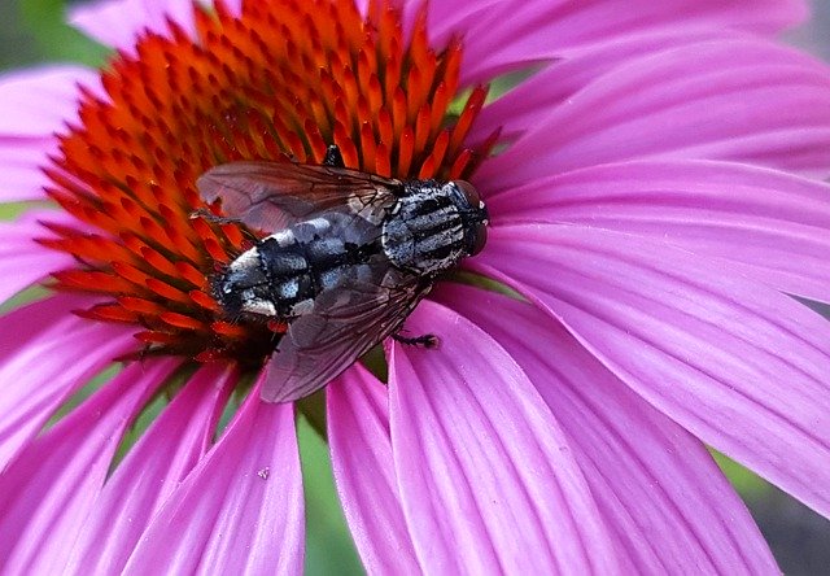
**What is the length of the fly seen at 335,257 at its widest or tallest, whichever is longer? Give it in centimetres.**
1.2 cm

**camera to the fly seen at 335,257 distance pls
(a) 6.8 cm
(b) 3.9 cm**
a

